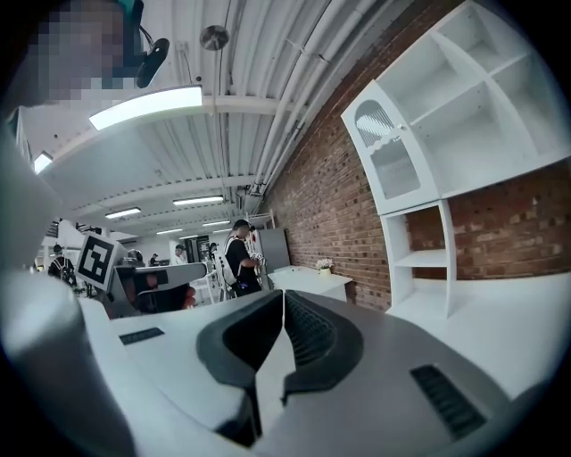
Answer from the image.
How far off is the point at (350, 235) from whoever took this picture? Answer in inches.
That's 45.6 inches.
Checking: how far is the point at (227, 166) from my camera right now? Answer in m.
It's 2.443 metres away.
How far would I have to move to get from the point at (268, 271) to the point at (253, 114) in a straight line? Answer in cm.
About 241.9 centimetres, straight-line.
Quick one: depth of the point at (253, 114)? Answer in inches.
The camera is 57.6 inches from the point at (253, 114).
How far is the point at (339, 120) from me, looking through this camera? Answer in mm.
I'd say 1002 millimetres.
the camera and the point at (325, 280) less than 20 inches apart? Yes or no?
no
